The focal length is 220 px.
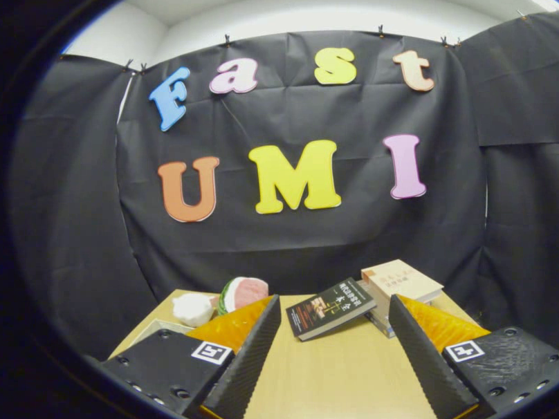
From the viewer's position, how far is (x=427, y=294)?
468 mm

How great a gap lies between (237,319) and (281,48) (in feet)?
3.912

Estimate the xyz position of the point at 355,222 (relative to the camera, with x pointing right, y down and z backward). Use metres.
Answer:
(0.299, 0.060, -0.854)

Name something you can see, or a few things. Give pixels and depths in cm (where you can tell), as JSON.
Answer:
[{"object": "dark book", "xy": [329, 308], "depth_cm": 59.0}, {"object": "light wooden table", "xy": [335, 377]}, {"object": "white plush", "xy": [194, 309], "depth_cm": 63.8}]

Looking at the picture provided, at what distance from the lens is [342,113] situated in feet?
2.682

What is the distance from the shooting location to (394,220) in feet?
2.724

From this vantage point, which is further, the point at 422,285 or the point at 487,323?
the point at 487,323

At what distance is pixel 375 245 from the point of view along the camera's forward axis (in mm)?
856

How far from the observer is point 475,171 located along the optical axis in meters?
0.716

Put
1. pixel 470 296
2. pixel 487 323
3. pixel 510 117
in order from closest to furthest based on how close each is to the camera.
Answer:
pixel 510 117
pixel 487 323
pixel 470 296

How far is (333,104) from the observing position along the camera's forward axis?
81.4 centimetres

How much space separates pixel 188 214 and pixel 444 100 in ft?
4.398

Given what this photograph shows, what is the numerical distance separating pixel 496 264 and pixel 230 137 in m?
1.400

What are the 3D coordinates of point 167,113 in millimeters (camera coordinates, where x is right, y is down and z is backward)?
(-642, -549, -961)

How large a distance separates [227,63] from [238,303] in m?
1.176

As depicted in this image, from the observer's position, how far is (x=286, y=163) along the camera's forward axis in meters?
0.879

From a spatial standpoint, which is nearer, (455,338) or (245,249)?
(455,338)

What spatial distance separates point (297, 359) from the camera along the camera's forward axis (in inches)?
18.44
